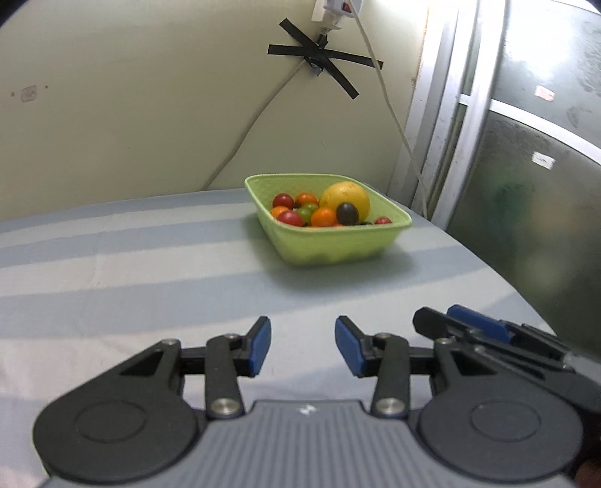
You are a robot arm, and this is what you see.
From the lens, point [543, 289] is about 14 inches away.
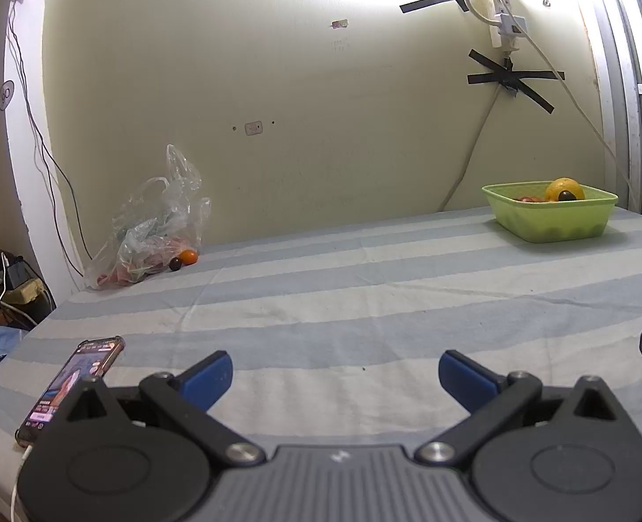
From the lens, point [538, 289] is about 10 inches away.
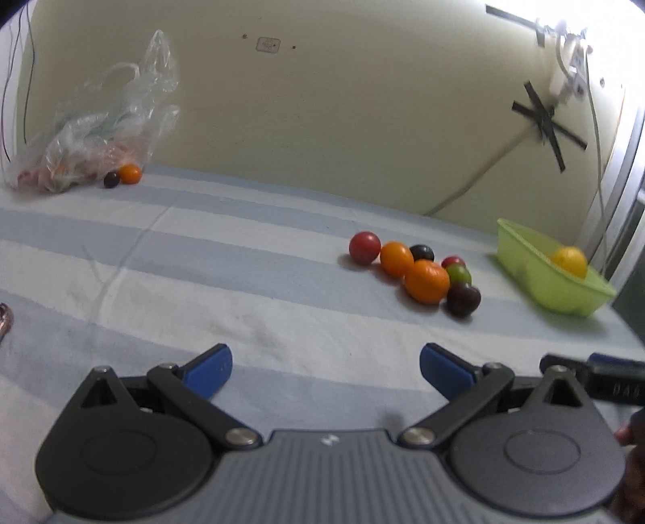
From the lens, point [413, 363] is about 7 inches away.
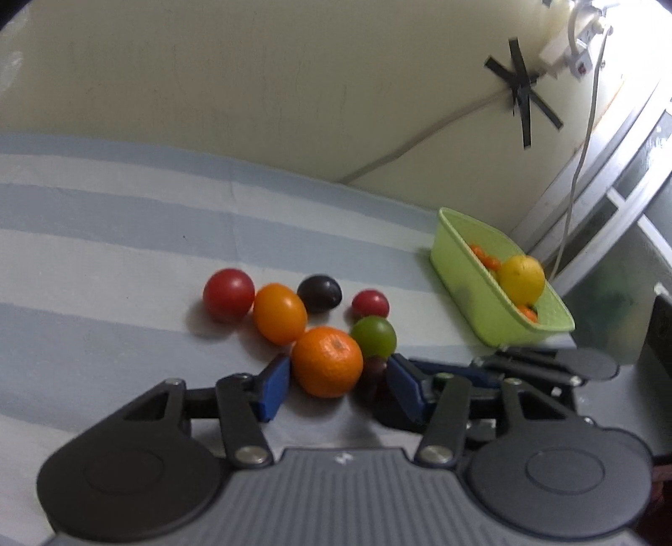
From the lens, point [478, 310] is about 11 inches away.
